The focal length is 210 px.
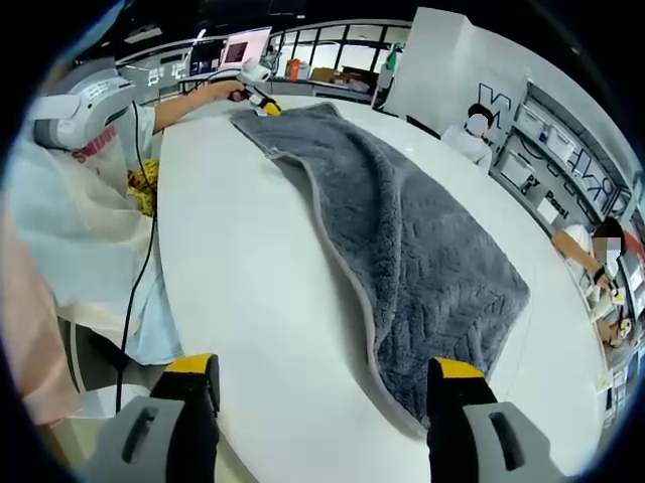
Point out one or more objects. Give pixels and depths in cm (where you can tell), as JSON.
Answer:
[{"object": "towel", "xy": [423, 252], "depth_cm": 21.2}, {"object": "dangling cable", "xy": [145, 263]}]

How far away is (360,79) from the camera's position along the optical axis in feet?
7.137

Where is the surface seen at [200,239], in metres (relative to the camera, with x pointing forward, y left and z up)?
(0.176, 0.117, 0.017)

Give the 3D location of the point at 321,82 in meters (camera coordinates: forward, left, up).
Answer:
(2.069, 0.030, 2.315)

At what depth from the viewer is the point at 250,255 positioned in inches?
7.01

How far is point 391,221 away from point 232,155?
27.0 centimetres

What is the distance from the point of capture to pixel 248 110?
520 mm

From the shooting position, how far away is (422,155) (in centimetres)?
52.2

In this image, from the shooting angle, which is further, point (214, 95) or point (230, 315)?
point (214, 95)

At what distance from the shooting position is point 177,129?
1.204 feet

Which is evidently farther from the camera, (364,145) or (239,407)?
(364,145)

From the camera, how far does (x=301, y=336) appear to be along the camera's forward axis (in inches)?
5.61

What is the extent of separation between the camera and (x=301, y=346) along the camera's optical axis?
13.7 cm

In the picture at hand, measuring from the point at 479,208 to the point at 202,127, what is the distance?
26.97 inches

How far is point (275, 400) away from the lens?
10.9cm

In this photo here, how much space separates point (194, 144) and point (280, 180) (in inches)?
9.20

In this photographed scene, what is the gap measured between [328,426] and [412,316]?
4.15 inches

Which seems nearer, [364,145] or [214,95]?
[364,145]
